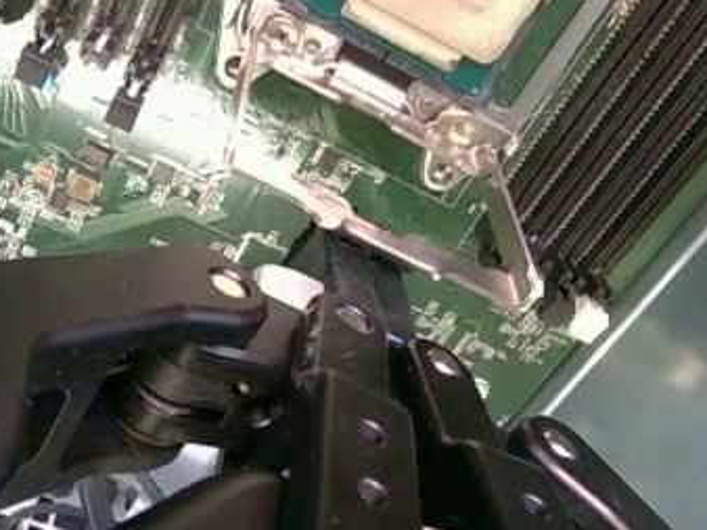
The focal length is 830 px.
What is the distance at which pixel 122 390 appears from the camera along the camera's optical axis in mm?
106

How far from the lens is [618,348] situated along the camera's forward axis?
0.743 feet

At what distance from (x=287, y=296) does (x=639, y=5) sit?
0.112m

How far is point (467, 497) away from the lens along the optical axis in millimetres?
97

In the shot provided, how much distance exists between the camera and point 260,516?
7.9cm

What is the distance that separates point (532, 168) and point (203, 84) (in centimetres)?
8.1

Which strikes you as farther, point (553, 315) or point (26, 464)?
point (553, 315)

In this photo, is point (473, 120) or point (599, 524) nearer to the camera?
point (599, 524)

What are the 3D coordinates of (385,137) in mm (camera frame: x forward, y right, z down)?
(203, 7, -30)

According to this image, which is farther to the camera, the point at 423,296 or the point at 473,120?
the point at 423,296

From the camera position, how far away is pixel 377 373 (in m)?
0.117

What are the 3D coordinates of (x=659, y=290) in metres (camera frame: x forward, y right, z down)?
(0.221, 0.079, 0.007)

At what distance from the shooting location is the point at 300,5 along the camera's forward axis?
0.594 ft

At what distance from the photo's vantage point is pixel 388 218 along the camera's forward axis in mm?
214

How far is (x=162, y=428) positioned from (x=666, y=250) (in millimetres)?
159

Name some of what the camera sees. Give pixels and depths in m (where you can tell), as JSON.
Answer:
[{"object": "cpu cover", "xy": [400, 101], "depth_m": 0.194}, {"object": "thin wire locking lever", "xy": [517, 233]}]

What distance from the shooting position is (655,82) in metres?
0.199
